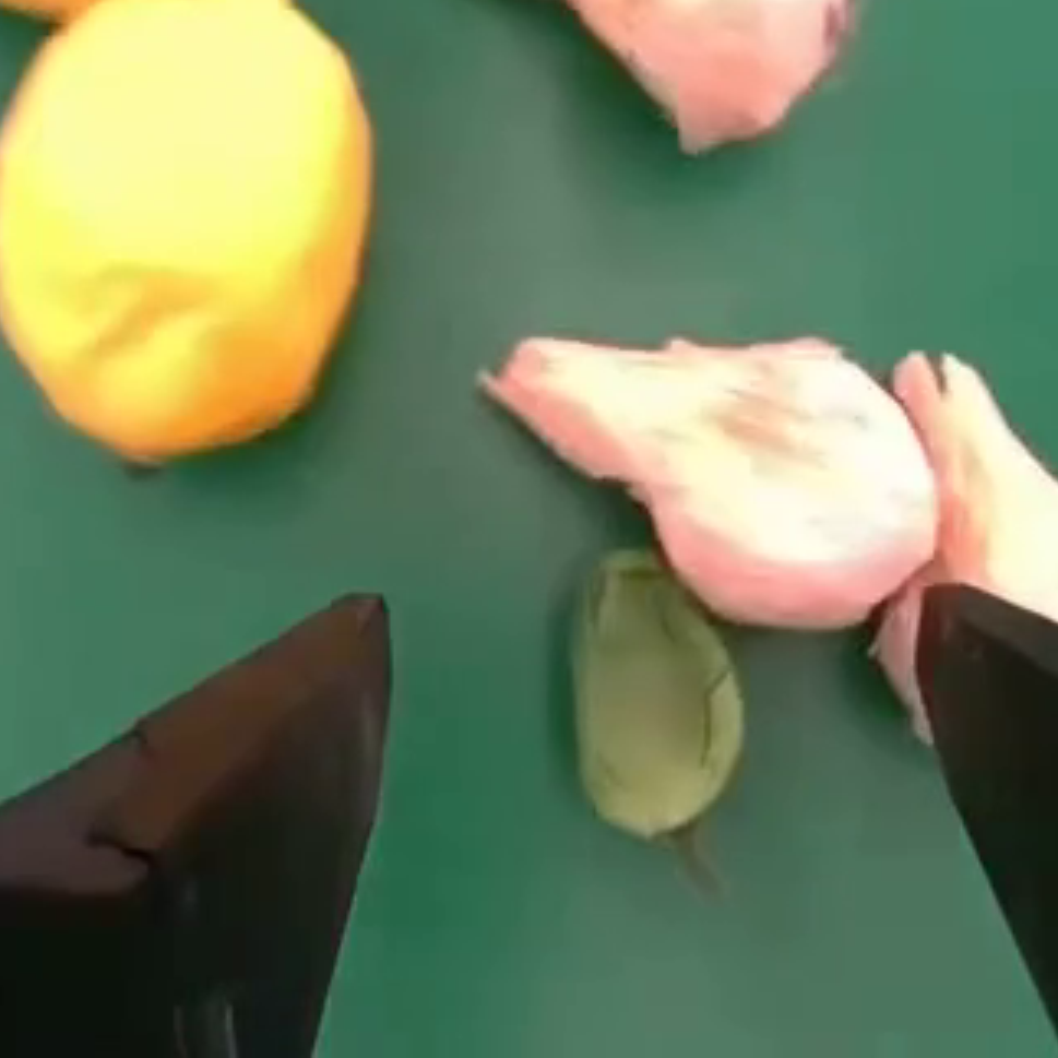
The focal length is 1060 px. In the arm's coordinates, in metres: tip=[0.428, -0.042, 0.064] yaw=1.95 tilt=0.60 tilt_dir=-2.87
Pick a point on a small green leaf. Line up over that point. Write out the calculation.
Small green leaf: pixel (656, 699)
Going straight down, the gripper lands at: (566, 677)
Error right in the image ≈ 0.015 m
Error up in the image ≈ -0.004 m
Image right, in the arm's axes = (cos(yaw), sin(yaw)) = (cos(1.95), sin(1.95)) = (-0.370, 0.929)
Image up, in the arm's axes = (-sin(yaw), cos(yaw)) = (-0.929, -0.370)
Move = error right × image right + error up × image up = 0.015 × (-0.370, 0.929) + (-0.004) × (-0.929, -0.370) = (-0.002, 0.015) m
Goal = tip + move = (0.428, -0.042) + (-0.002, 0.015) = (0.426, -0.027) m
Length of the move = √((-0.002)² + 0.015²) = 0.015 m
Already lined up (within 0.02 m)? 0.015 < 0.02, so yes
